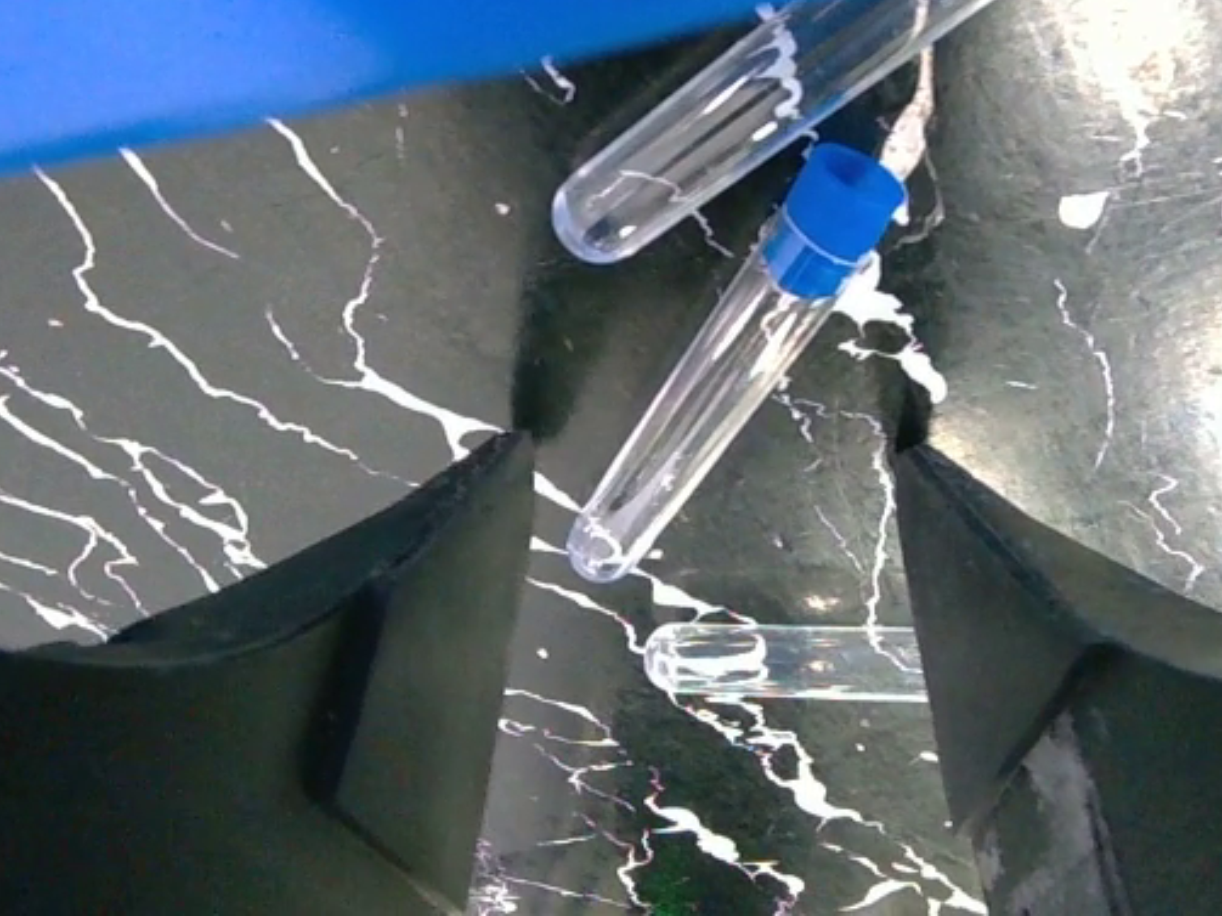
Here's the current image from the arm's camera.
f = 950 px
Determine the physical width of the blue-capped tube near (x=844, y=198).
Approx. 1.4 cm.
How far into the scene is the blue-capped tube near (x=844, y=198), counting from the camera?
Approx. 11.2 cm.
